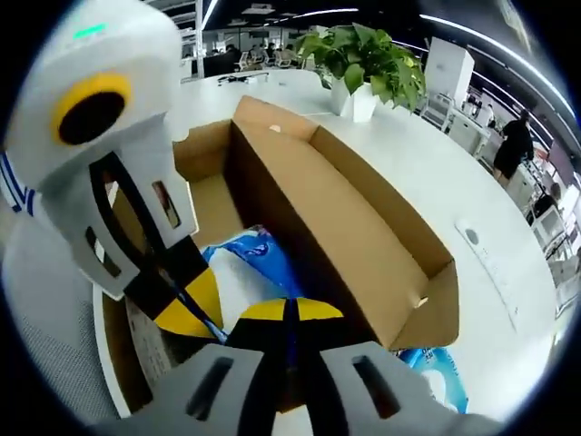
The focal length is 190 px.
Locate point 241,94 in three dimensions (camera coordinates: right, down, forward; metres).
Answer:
(-0.194, -0.476, 0.635)

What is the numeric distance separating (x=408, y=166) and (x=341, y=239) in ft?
1.123

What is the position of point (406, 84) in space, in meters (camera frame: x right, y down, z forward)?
(0.264, -0.299, 0.301)

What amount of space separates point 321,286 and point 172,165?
11.5cm

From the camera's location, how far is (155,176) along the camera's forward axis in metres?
0.077

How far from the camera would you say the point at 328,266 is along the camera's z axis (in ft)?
0.361

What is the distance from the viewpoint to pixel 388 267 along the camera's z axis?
5.49 inches

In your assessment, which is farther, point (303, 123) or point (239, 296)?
point (303, 123)

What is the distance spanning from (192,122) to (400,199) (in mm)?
541

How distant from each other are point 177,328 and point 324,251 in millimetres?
98

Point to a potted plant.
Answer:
(363, 54)

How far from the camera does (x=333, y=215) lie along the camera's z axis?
15.4 cm

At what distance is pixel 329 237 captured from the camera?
0.125 m

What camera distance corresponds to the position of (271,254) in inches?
5.57

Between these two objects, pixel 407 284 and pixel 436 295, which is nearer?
pixel 436 295

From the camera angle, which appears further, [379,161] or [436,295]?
[379,161]

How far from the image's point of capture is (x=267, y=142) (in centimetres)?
21.8

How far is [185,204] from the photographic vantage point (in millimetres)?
92
